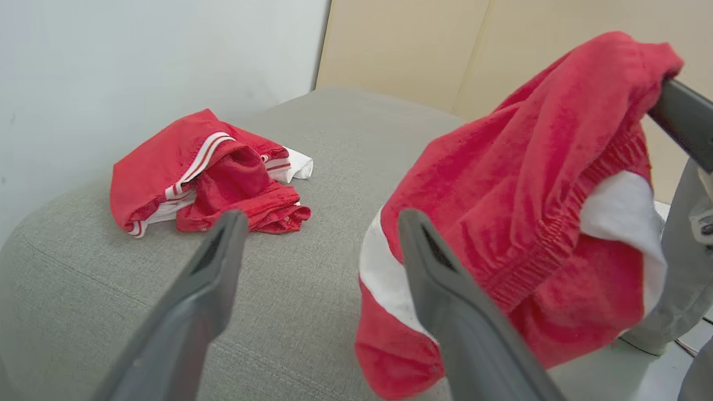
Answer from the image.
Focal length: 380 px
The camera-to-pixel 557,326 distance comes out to 20.4 cm.
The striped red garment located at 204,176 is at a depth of 38.5 cm.
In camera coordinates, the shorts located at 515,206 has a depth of 18.2 cm.
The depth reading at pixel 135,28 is 66.7 cm.
